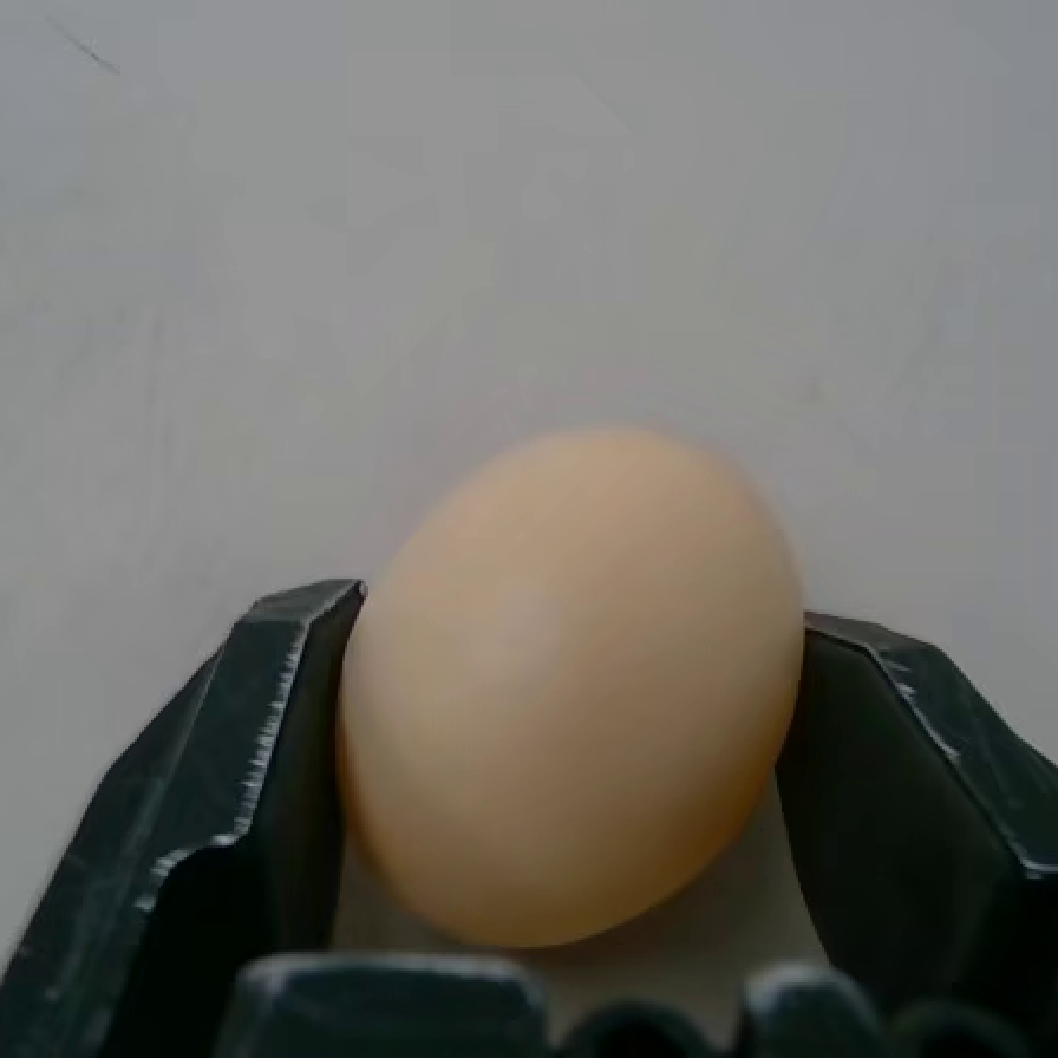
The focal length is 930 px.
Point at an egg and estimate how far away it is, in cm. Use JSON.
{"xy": [575, 655], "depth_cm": 7.5}
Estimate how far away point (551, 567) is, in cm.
7.8
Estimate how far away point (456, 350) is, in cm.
12.1
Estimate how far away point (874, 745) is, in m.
0.07
